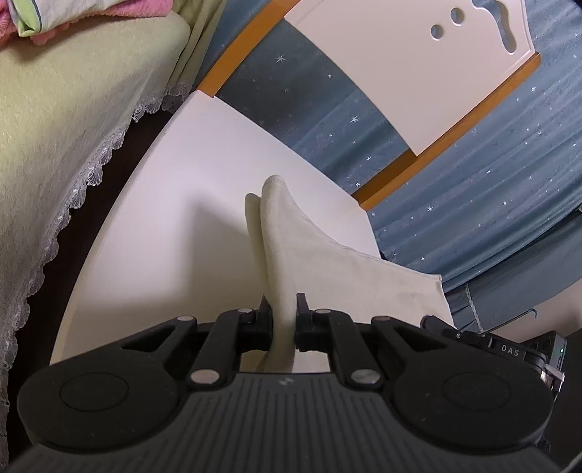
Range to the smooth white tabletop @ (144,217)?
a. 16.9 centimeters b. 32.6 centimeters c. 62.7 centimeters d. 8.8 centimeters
a
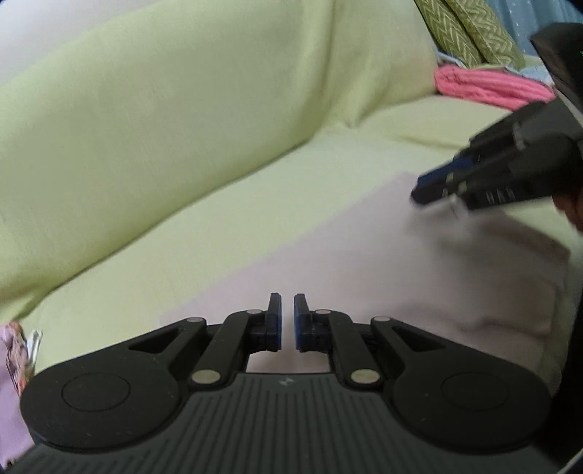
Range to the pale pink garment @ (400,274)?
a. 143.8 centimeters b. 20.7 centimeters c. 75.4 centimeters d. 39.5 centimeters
b
